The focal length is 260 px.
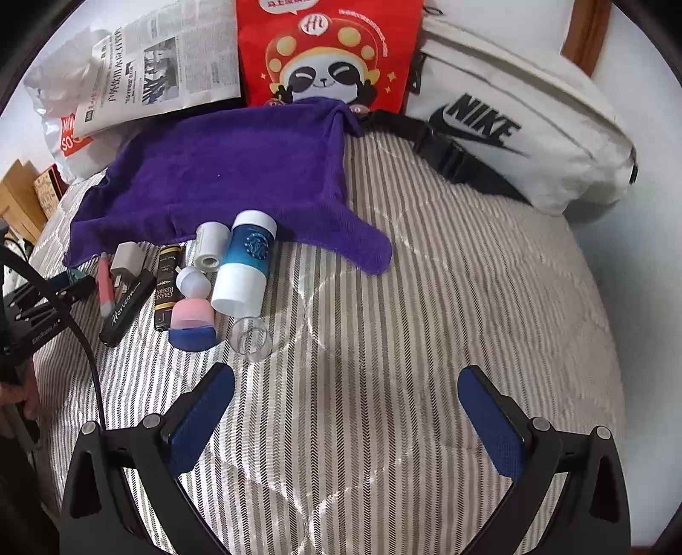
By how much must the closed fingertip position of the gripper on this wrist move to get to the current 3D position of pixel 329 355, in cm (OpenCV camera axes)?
(-1.2, 0.7, 4.4)

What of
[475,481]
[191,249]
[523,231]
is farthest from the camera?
[523,231]

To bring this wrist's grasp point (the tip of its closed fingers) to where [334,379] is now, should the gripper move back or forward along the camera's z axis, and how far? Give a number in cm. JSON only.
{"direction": "forward", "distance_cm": 3.6}

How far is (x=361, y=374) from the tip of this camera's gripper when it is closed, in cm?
4.4

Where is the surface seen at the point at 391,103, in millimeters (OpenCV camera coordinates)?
(63, -263, 297)

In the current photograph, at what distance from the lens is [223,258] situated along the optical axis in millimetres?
170

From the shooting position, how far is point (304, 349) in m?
0.174

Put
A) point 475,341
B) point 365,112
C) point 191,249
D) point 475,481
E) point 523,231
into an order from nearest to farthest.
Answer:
1. point 475,481
2. point 475,341
3. point 191,249
4. point 523,231
5. point 365,112

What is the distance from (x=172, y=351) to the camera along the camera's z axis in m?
0.164

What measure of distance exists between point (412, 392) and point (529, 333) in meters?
0.123

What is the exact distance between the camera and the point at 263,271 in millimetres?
174

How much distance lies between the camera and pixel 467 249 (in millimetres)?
224

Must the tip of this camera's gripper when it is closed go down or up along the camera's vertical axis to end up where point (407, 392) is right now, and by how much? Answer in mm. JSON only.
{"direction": "down", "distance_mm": 32}

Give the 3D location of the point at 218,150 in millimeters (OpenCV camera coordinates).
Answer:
(-166, -182, 277)

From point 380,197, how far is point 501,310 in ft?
0.513

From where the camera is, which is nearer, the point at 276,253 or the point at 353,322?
the point at 353,322

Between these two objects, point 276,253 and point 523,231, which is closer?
point 276,253

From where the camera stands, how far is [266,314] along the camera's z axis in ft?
0.605

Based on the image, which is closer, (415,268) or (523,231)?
(415,268)

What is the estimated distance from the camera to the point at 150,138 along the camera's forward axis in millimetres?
272

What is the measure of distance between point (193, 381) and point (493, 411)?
0.180m

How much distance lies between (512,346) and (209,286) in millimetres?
250

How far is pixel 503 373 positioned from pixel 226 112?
438 mm

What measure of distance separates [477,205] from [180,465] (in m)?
0.323

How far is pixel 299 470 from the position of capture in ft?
0.440

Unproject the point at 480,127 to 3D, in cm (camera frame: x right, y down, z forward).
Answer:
(16.2, -19.7, 24.4)

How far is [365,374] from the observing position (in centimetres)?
16.8
